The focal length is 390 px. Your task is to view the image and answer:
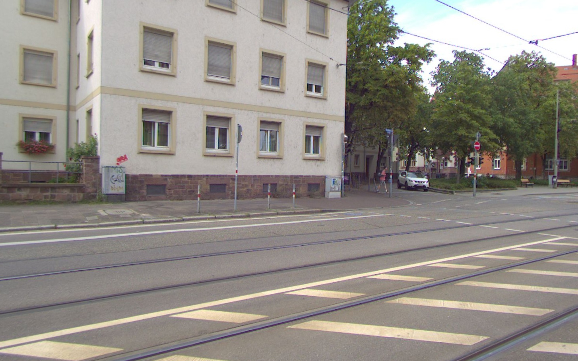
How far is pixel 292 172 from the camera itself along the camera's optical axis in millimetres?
19190

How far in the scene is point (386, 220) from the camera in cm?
1129

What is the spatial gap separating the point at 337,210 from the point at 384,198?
6.93 m

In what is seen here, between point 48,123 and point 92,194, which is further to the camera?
point 48,123

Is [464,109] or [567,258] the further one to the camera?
[464,109]

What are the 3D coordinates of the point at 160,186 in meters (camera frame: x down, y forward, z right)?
(0.22, 15.27, -5.10)

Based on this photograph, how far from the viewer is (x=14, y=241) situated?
684 centimetres

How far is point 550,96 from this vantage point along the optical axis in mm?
47010

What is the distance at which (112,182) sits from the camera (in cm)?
1373

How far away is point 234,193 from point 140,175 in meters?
3.86

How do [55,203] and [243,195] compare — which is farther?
[243,195]

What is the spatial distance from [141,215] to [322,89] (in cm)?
1201

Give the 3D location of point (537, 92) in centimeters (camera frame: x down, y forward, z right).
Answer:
(-1055, 5013, 3063)

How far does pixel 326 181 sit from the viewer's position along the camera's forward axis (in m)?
20.1

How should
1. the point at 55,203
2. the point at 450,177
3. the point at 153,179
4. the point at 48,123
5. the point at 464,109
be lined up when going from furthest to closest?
the point at 450,177
the point at 464,109
the point at 48,123
the point at 153,179
the point at 55,203

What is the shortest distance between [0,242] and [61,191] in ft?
22.5

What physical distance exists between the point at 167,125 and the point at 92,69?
3396 millimetres

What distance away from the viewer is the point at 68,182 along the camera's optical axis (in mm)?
13253

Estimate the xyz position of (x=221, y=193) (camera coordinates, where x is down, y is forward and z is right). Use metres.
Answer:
(0.53, 16.81, -2.95)

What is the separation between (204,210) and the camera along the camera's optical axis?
12.7 m

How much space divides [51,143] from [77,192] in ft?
20.5

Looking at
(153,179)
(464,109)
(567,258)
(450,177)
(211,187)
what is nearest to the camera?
(567,258)

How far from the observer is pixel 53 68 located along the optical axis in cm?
1778
